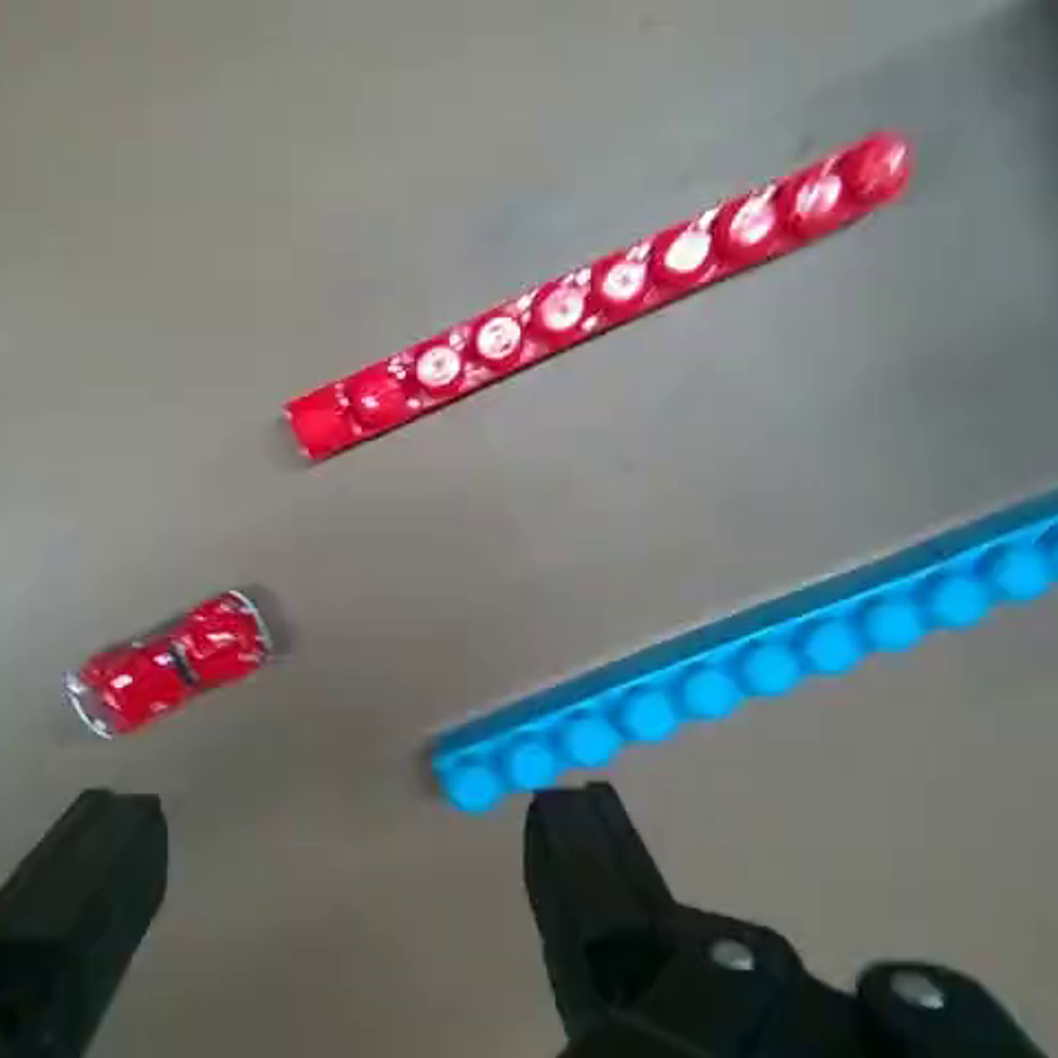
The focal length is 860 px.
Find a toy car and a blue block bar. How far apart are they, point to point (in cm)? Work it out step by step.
Toy car: at (170, 657), depth ≈ 44.4 cm
Blue block bar: at (770, 657), depth ≈ 41.6 cm
Offset across the image ≈ 30.1 cm
Depth offset = 44.4 - 41.6 = 2.8 cm
Total distance = √(offset across the image² + depth offset²) = √(30.1² + 2.8²) = 30.2 cm
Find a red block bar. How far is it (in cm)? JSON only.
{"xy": [594, 298], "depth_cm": 40.0}
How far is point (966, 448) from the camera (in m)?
0.444
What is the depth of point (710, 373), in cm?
44.5
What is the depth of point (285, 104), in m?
0.435
